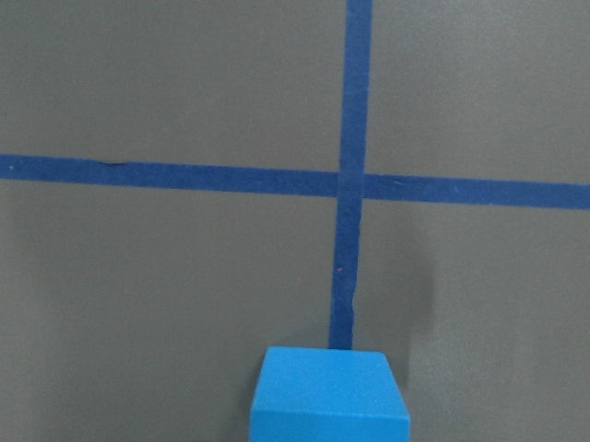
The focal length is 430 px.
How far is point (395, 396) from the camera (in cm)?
12.9
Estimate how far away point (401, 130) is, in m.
0.17
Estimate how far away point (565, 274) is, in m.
0.17
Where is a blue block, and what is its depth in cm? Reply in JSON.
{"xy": [316, 395], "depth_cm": 12.9}
